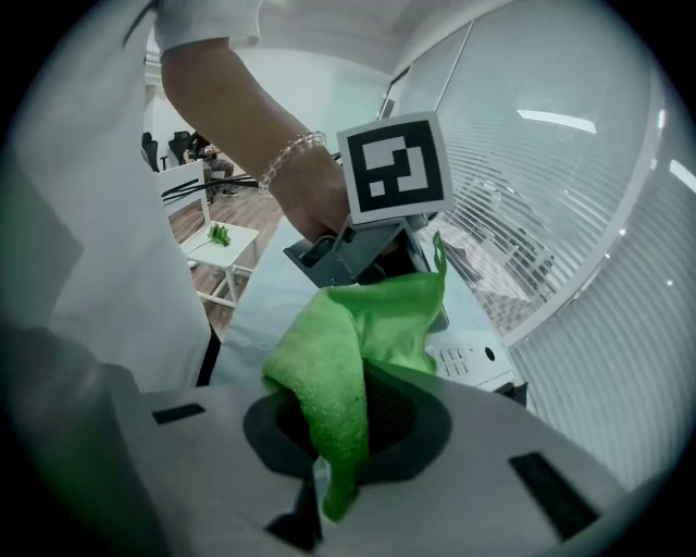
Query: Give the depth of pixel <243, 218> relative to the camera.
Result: about 185.7 centimetres
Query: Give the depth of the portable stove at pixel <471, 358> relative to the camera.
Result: about 15.8 centimetres
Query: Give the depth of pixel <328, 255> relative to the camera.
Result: about 14.7 centimetres
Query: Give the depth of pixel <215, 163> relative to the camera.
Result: about 177.3 centimetres
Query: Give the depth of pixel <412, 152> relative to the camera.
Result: about 7.9 centimetres
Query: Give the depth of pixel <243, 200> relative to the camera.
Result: about 223.3 centimetres
